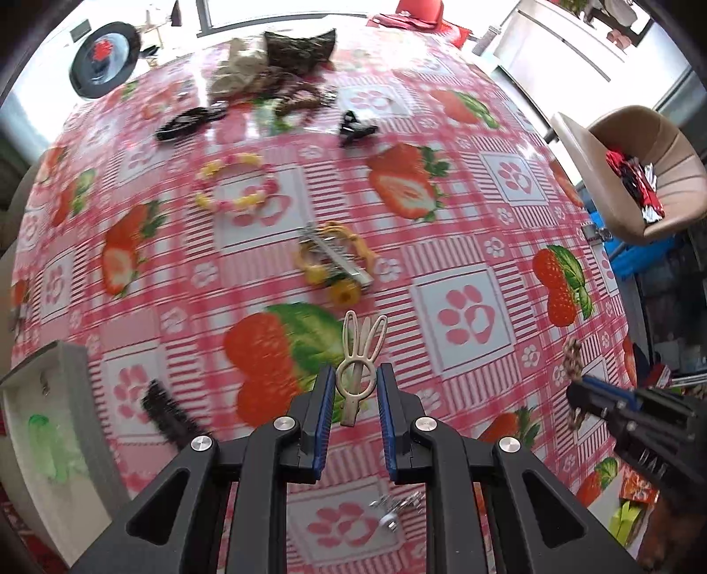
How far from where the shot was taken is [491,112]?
0.870 ft

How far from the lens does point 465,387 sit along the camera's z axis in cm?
17.2

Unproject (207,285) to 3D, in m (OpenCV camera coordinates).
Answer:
(-0.103, -0.012, 0.170)

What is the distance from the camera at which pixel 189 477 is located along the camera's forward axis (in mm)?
55

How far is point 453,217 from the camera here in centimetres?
20.6

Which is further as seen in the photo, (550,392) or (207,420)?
(550,392)

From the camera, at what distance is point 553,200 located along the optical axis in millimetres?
235

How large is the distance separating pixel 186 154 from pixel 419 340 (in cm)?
26.5

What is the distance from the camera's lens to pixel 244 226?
0.603ft

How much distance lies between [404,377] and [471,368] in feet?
0.16

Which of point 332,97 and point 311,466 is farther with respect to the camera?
point 332,97

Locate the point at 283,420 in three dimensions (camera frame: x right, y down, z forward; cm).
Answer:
(-2.4, 3.9, 8.0)

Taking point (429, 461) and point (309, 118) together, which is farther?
point (309, 118)

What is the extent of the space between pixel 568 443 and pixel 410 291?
0.21 meters

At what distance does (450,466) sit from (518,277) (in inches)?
7.39

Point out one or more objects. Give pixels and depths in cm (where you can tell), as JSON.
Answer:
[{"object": "pink-and-yellow bead bracelet", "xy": [233, 186]}, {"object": "pale tray", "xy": [48, 441]}, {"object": "cream rabbit-shaped hair clip", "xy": [360, 361], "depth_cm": 12.4}, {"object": "small silver trinket", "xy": [393, 507], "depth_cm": 14.6}, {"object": "beige chair", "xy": [636, 176]}, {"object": "yellow hair tie", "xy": [345, 293]}]

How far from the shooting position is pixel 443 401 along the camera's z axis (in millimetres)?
168

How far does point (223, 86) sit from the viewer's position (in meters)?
0.21
